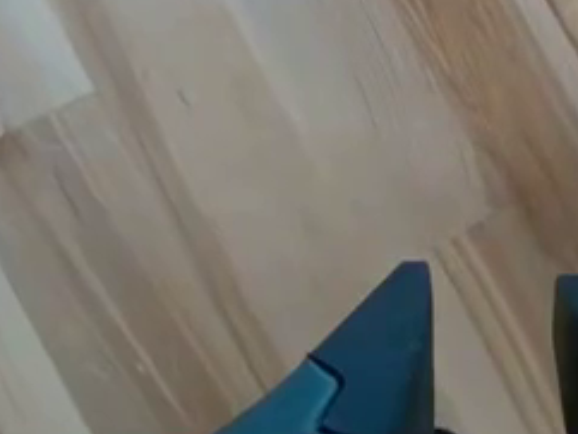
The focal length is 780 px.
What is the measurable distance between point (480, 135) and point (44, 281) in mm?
130

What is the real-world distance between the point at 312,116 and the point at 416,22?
4.3cm

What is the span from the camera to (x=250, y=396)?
0.23 metres

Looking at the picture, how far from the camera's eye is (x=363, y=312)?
8.8cm

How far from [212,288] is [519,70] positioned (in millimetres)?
112

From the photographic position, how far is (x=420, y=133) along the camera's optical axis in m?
0.23

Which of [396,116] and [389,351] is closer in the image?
[389,351]

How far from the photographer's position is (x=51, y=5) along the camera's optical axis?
0.775 feet

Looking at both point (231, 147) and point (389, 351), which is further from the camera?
point (231, 147)

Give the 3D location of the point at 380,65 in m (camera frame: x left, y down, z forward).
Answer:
(-0.028, -0.046, 0.231)

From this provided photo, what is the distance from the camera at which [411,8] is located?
0.23 m

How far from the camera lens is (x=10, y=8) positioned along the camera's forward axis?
23.6 centimetres

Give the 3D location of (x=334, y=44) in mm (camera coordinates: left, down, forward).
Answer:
(-14, -52, 232)

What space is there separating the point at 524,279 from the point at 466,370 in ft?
0.10

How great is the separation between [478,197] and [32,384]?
0.13 m

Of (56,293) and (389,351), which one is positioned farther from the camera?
(56,293)

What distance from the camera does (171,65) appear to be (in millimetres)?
234

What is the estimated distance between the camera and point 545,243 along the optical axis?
0.740 ft

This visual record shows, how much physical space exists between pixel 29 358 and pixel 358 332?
166 mm

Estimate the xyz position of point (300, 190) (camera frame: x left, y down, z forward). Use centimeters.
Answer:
(-0.4, -0.8, 22.9)

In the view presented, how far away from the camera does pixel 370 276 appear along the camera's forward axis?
227 millimetres
